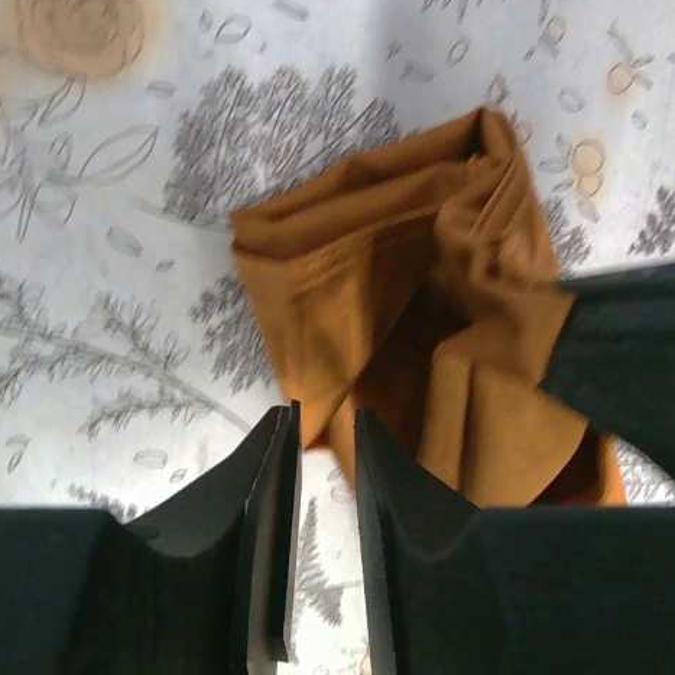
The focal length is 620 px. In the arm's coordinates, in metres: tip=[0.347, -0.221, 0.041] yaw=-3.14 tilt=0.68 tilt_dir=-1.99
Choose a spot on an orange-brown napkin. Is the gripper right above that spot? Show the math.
Orange-brown napkin: at (395, 256)
Spot straight below the gripper: (309, 396)
Offset right in the image ≈ 0.018 m
Offset up in the image ≈ 0.037 m
Image right, in the arm's axes = (cos(yaw), sin(yaw)) = (cos(-3.14), sin(-3.14)) = (-1.000, -0.002)
Image up, in the arm's axes = (-sin(yaw), cos(yaw)) = (0.002, -1.000)
Move = offset right · image right + offset up · image up = 0.018 · (-1.000, -0.002) + 0.037 · (0.002, -1.000) = (-0.018, -0.037) m
Target = tip + move = (0.347, -0.221) + (-0.018, -0.037) = (0.329, -0.258) m
Length of the move = √((-0.018)² + (-0.037)²) = 0.041 m
Lined up (within 0.02 m)? 0.041 ≥ 0.02, so no
